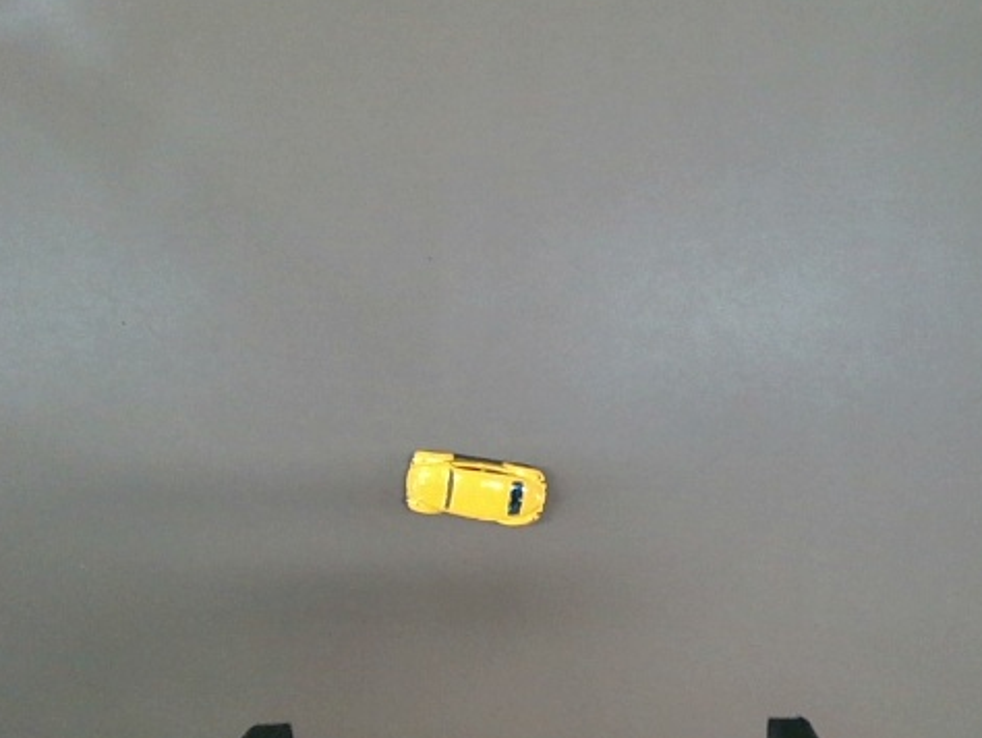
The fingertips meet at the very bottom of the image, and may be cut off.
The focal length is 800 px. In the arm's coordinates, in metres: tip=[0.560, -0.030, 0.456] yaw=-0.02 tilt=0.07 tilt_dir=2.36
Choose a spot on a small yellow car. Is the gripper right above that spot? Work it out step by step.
Small yellow car: at (446, 484)
Where the gripper would land: (599, 479)
Offset right in the picture ≈ -0.109 m
Offset up in the picture ≈ 0.003 m
Picture right, in the arm's axes = (cos(yaw), sin(yaw)) = (cos(-0.02), sin(-0.02)) = (1.000, -0.020)
Picture up, in the arm's axes = (-sin(yaw), cos(yaw)) = (0.020, 1.000)
Move = offset right × picture right + offset up × picture up = -0.109 × (1.000, -0.020) + 0.003 × (0.020, 1.000) = (-0.109, 0.005) m
New position = tip + move = (0.560, -0.030) + (-0.109, 0.005) = (0.451, -0.025) m
Length of the move = √((-0.109)² + 0.005²) = 0.109 m
Lined up (within 0.02 m)? 0.109 ≥ 0.02, so no
